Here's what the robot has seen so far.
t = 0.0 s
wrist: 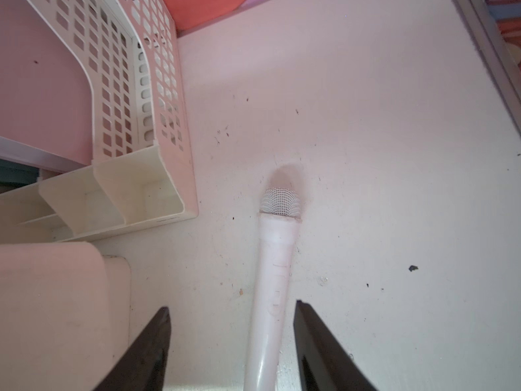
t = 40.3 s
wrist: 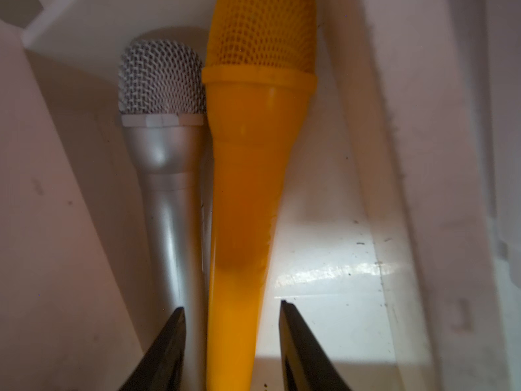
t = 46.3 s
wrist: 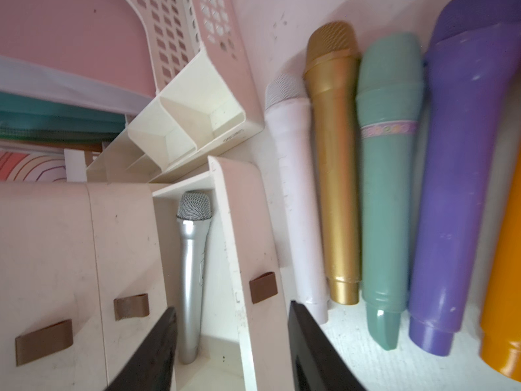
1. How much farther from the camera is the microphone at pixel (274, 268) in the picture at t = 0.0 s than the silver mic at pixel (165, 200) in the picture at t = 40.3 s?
4.2 inches
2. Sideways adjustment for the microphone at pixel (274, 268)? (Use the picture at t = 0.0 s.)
Right 1.6 inches
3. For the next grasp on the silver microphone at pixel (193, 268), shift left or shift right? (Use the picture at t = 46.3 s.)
Left
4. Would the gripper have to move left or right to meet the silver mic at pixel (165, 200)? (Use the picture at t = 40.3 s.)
Left
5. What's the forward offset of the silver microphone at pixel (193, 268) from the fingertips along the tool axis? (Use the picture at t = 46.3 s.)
7.0 inches
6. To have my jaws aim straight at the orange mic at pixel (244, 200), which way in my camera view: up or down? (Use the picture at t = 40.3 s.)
Up
